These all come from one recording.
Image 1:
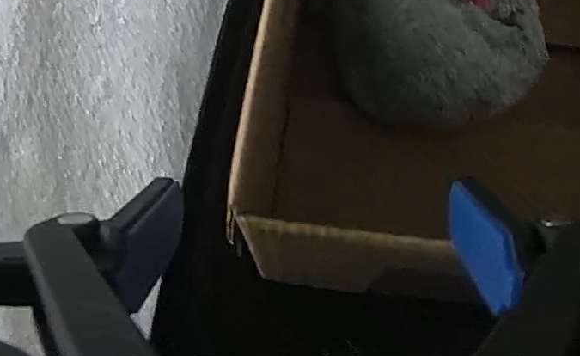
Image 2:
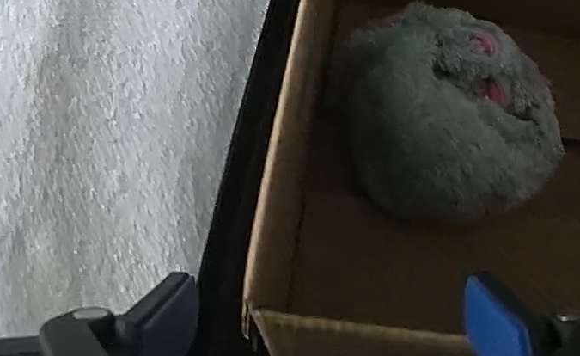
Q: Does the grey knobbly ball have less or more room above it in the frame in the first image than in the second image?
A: Less
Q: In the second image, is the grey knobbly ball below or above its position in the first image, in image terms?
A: Below
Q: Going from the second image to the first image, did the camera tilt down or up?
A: Down
